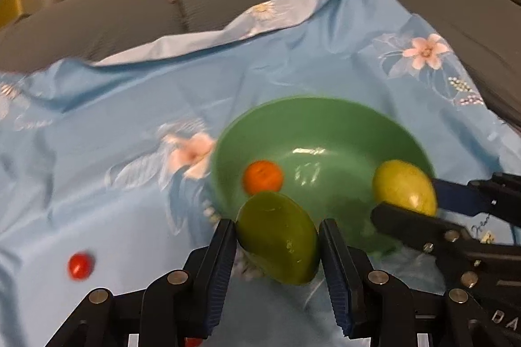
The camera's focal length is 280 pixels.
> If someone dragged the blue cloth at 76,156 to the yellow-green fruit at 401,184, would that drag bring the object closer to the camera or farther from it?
closer
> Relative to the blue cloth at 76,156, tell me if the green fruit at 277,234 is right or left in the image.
right
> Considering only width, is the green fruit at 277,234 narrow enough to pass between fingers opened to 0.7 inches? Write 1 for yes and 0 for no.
0
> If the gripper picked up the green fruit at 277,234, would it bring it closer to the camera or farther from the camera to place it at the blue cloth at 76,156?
farther
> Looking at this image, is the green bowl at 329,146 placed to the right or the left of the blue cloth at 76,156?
right
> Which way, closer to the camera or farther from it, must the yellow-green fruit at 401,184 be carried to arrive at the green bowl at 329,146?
farther
